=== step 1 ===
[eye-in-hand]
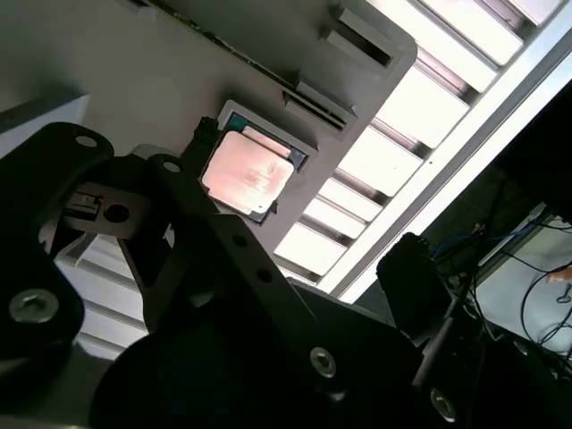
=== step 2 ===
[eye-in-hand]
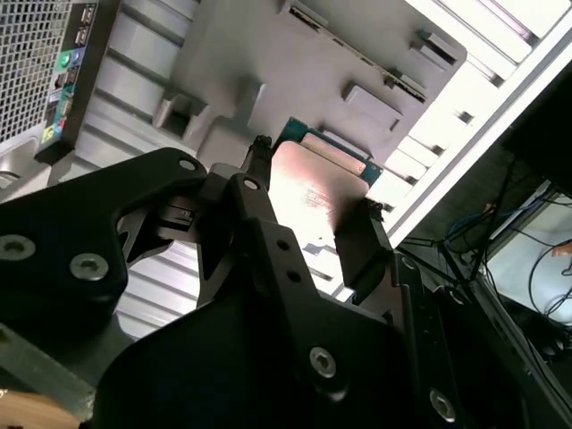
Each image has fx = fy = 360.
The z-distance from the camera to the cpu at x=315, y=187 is 14.5 centimetres.
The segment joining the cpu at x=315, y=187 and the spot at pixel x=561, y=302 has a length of 175.7 centimetres.
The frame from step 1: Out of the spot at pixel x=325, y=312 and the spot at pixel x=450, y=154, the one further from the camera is the spot at pixel x=450, y=154.
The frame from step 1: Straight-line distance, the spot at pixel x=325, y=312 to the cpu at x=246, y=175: 13.0 centimetres.
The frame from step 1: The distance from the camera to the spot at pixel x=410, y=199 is 23.6 centimetres.
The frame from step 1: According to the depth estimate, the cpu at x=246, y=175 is 20.3 centimetres from the camera.
